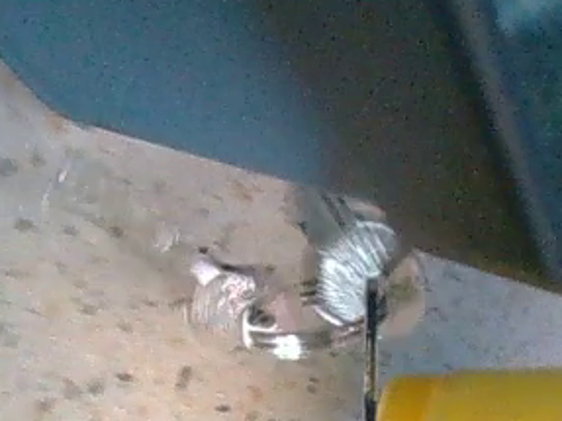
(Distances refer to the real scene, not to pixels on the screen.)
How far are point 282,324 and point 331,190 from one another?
0.276ft

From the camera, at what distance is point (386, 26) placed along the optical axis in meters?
0.041

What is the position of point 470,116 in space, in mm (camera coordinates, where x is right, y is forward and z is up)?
(11, 43, 5)

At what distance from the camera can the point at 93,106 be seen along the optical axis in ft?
0.293

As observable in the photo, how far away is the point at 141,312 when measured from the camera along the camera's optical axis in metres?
0.122

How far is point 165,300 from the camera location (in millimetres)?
125

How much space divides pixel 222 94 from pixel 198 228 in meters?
0.065

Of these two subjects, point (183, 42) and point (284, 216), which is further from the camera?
point (284, 216)

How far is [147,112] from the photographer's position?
0.260 ft

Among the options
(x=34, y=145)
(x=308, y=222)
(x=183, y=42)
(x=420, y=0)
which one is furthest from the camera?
(x=308, y=222)

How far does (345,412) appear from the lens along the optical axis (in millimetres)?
168

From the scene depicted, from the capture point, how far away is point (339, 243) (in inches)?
5.91

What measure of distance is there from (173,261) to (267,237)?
0.81 inches

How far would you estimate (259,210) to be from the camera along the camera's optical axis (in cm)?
13.6

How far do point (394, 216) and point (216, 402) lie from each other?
8.7cm

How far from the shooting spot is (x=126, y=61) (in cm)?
7.1

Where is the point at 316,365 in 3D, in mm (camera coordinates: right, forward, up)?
(7, 157, -32)

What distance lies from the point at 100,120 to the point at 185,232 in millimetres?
36

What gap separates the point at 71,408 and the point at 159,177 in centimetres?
3.7

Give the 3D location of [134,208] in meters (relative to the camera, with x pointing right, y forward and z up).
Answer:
(-0.022, 0.117, 0.000)

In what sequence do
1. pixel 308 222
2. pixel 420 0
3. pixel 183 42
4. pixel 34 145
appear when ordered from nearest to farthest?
1. pixel 420 0
2. pixel 183 42
3. pixel 34 145
4. pixel 308 222

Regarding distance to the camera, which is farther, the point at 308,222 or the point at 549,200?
the point at 308,222

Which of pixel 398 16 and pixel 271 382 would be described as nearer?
pixel 398 16
